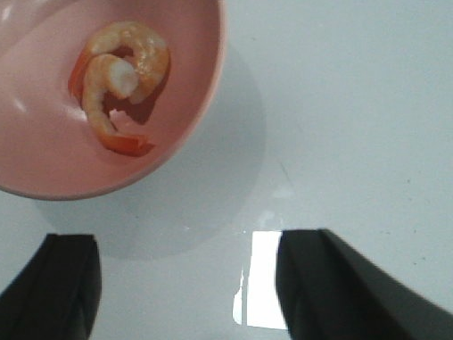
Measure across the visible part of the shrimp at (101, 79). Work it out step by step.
True size: about 4.3 cm
Edge pixels: (72, 71), (150, 93)
Size in pixels = sqrt((150 - 72)^2 + (93 - 71)^2) = 81 px
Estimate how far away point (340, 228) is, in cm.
23.1
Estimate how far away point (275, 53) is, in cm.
23.1
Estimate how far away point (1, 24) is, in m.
0.22
